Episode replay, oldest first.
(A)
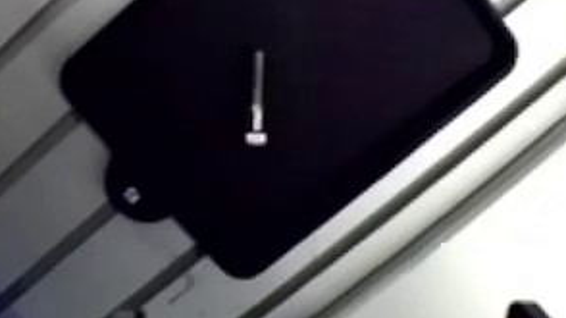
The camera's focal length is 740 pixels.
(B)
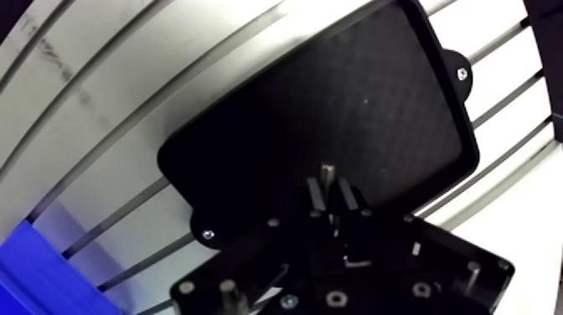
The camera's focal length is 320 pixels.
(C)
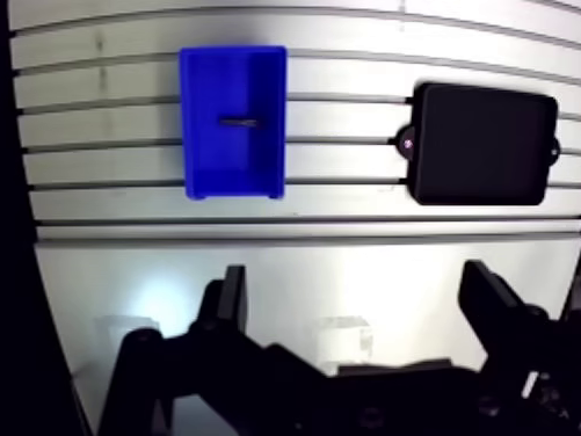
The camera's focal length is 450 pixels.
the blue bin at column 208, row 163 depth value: 50.8 centimetres
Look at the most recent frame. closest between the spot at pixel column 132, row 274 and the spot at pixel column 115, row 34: the spot at pixel column 115, row 34
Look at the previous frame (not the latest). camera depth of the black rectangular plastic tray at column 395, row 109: 20.8 centimetres
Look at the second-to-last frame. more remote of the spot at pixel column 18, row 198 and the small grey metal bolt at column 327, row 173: the spot at pixel column 18, row 198
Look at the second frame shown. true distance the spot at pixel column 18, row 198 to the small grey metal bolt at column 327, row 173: 27.2 centimetres
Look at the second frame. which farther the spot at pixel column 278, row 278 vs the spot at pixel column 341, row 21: the spot at pixel column 341, row 21
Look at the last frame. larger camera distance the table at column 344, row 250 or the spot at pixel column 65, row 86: the table at column 344, row 250
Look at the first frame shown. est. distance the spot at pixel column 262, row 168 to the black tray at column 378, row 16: 10.1 centimetres
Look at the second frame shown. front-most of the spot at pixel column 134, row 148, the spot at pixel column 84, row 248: the spot at pixel column 134, row 148
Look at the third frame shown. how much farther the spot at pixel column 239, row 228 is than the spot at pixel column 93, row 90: 8.0 centimetres
